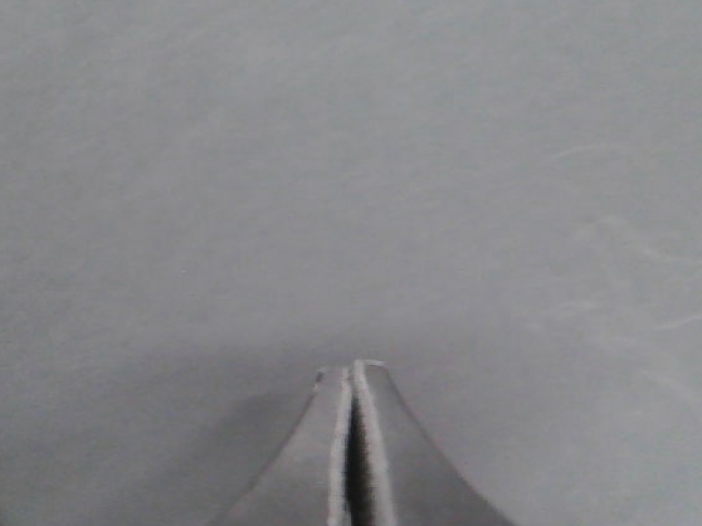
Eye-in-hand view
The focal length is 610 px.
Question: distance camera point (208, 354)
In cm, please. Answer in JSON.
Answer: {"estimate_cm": 14.9}

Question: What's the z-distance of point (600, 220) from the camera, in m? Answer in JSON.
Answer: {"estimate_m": 0.169}

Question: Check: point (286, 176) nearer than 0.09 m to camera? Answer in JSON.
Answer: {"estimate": false}

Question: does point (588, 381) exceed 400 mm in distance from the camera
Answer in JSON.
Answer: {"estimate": false}

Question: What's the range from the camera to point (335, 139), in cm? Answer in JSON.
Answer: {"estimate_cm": 15.4}

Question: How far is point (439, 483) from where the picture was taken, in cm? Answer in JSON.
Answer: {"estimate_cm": 7.6}

